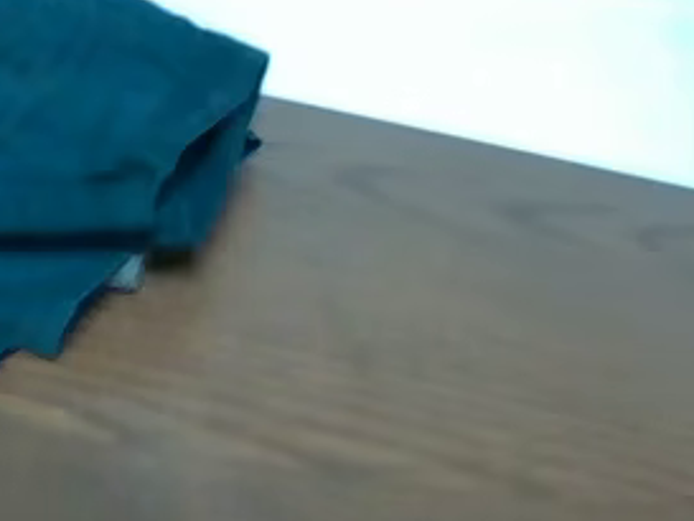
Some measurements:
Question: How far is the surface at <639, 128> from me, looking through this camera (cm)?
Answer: 60.1

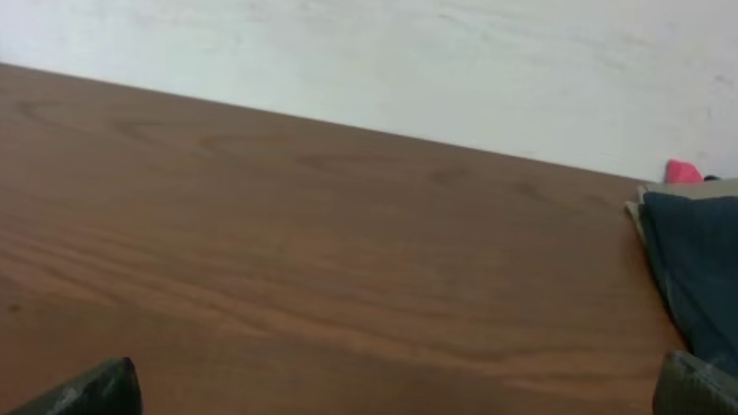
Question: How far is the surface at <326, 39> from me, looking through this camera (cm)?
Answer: 55.6

